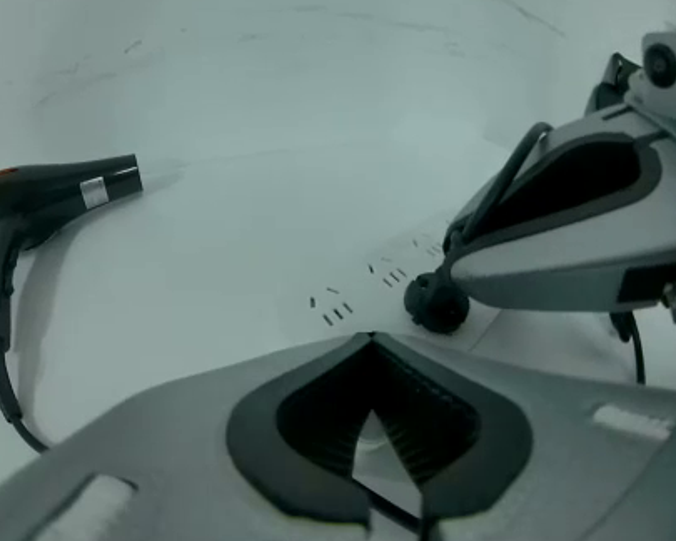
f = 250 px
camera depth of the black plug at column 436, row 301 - 0.125 meters
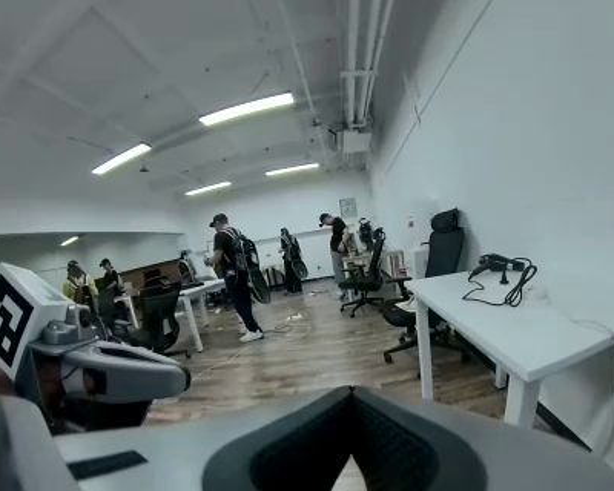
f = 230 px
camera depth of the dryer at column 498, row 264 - 0.900 meters
